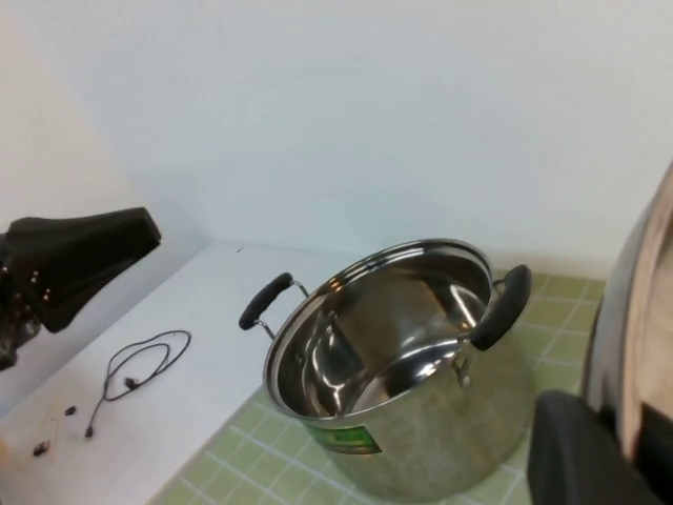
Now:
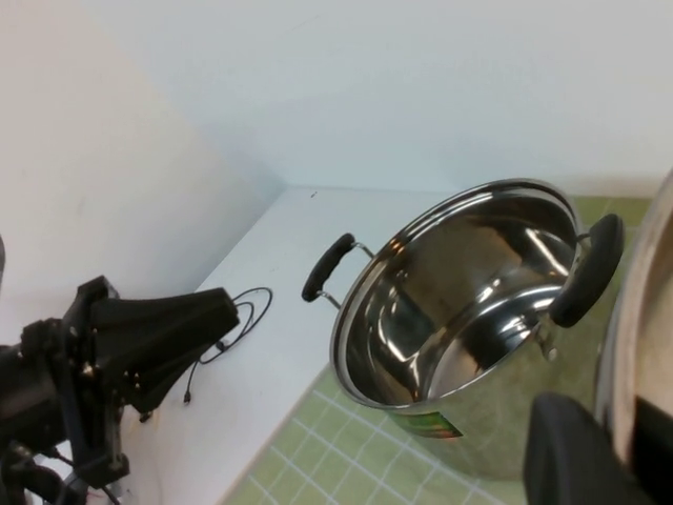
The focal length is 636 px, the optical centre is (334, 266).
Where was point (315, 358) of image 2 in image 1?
[234, 396]
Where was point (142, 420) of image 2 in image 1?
[36, 454]
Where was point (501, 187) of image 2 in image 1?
[431, 245]
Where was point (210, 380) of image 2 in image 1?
[116, 417]
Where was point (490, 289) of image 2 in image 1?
[415, 337]
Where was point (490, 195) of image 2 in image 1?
[422, 250]
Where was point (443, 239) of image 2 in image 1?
[374, 286]
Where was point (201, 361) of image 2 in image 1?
[107, 398]
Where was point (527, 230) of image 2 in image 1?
[451, 287]
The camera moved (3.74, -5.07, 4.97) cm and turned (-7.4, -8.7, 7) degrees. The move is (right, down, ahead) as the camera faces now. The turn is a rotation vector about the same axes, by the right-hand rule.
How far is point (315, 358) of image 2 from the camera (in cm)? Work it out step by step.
In image 1: (234, 396)
Lens distortion: small
With the camera's turn undone = (234, 396) rotated by (7.4, 8.7, -7) degrees = (343, 316)
Disparity in y = 316 - 358 = -42 px
Pixels from centre = 316 - 266 = 50 px
Depth = (focal length * move down - pixels from centre * move ahead) / disparity = (636 * (-5.07) - 50 * 4.97) / (-42) = (-3224.52 - 248.5) / (-42) = -3473.02 / (-42) = 82.7 cm
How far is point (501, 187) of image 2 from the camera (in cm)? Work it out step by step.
In image 1: (431, 245)
Lens distortion: small
With the camera's turn undone = (431, 245) rotated by (7.4, 8.7, -7) degrees = (526, 141)
Disparity in y = 141 - 187 = -46 px
Pixels from centre = 141 - 266 = -125 px
Depth = (focal length * move down - pixels from centre * move ahead) / disparity = (636 * (-5.07) - (-125) * 4.97) / (-46) = (-3224.52 - (-621.25)) / (-46) = -2603.27 / (-46) = 56.6 cm
